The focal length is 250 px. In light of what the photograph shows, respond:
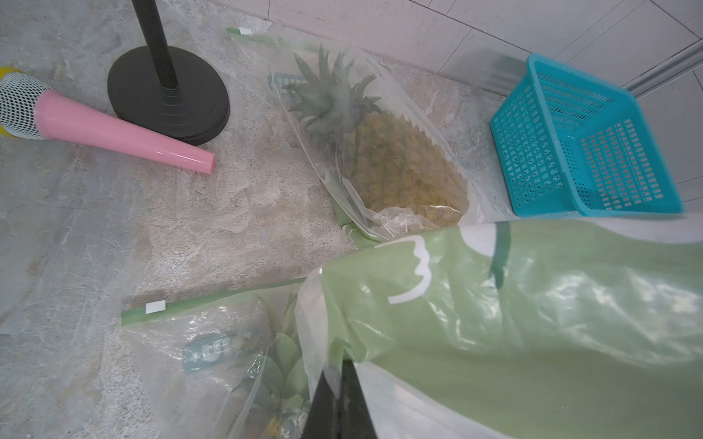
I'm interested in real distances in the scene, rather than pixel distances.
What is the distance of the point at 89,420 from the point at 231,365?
0.332ft

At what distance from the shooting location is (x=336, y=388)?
2.97 inches

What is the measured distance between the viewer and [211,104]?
0.890 feet

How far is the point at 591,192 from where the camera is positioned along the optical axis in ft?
1.764

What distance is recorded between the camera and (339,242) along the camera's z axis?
11.79 inches

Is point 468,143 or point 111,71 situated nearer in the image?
point 111,71

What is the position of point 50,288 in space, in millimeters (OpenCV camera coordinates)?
(-233, 44, 196)

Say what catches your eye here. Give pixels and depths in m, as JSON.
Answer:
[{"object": "blue basket", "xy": [551, 171], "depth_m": 0.359}]

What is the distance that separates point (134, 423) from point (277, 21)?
1.568 feet

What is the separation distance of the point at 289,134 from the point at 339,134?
88 millimetres

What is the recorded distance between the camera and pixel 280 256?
0.886 feet

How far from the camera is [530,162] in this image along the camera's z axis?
0.391 m

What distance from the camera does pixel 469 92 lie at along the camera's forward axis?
0.479 meters

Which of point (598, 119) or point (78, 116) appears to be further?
point (598, 119)

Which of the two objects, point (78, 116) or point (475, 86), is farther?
point (475, 86)

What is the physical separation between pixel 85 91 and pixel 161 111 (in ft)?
0.233

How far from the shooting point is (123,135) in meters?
0.222

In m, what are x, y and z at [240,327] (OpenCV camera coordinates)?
(-0.096, 0.087, 0.234)
